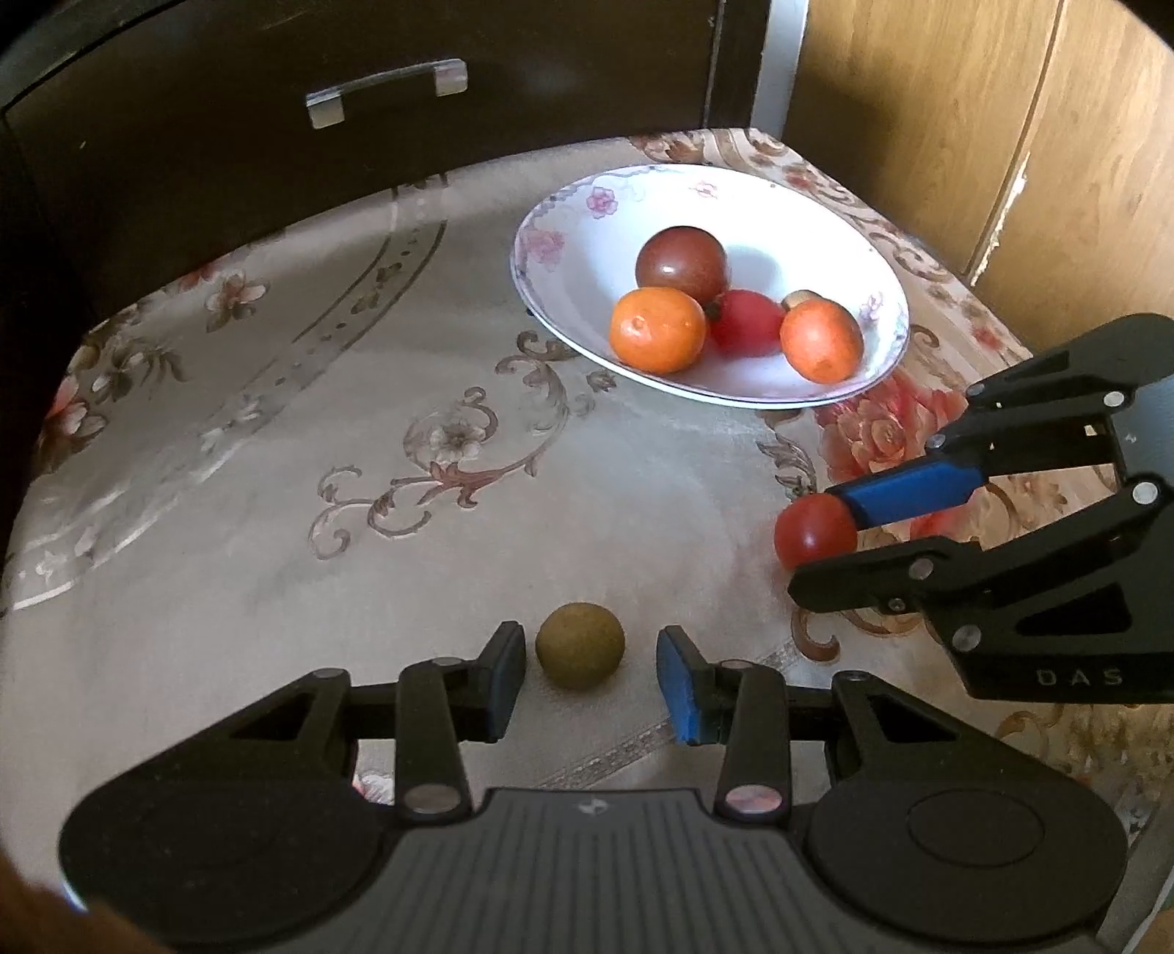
1. If a robot told to pick up whichever of the tomato near x=815, y=530 or the small olive-brown round fruit near x=580, y=655 is on the left grabbed the wrong one, which did it grab?
1: the tomato 2: the small olive-brown round fruit
1
2. If a level laser beam moves downward across the image from its top, which of the small olive-brown round fruit near x=580, y=655 or the metal drawer handle does it cross first?
1: the small olive-brown round fruit 2: the metal drawer handle
2
3. If I put my fingers on the right side of the tomato near x=815, y=530, from the camera's view, are they between the tomato near x=815, y=530 and the metal drawer handle?
1: yes 2: no
2
